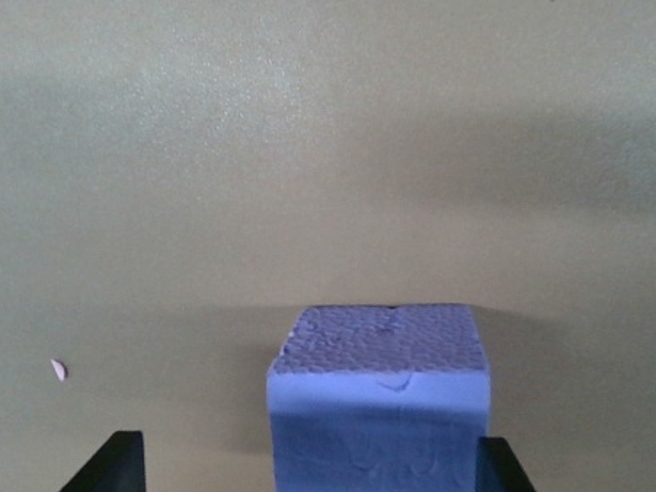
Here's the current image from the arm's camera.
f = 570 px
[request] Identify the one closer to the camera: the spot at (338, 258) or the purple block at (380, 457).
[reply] The purple block at (380, 457).
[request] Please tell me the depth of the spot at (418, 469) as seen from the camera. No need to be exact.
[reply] 149 mm from the camera.
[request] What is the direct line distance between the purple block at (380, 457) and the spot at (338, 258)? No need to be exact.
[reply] It comes to 73 mm.
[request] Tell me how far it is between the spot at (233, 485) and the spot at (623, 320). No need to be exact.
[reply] roughly 161 mm
